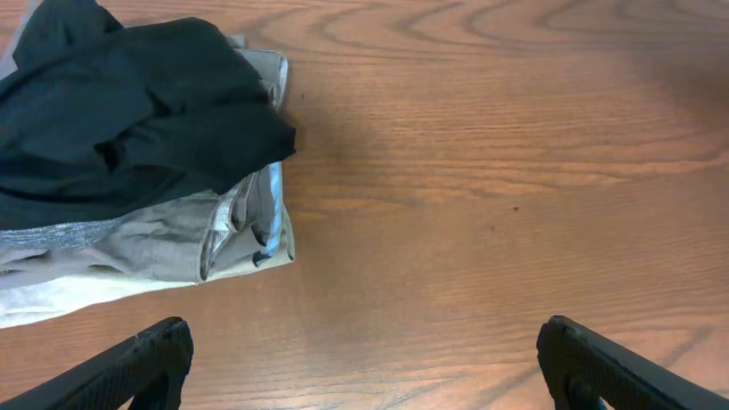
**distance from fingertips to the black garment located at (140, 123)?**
Roughly 24.5 cm.

